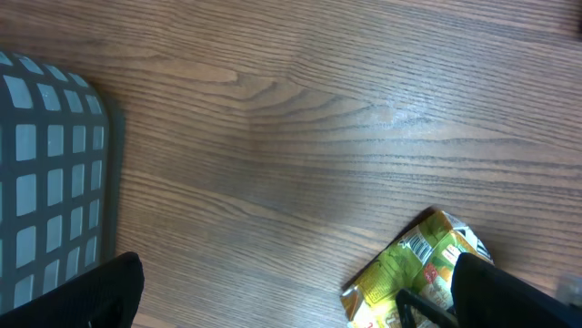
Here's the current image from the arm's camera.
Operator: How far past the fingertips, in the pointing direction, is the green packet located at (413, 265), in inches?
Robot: 4.8 in.
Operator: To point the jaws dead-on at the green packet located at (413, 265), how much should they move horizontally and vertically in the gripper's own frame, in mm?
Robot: Right by 107 mm; down by 121 mm.
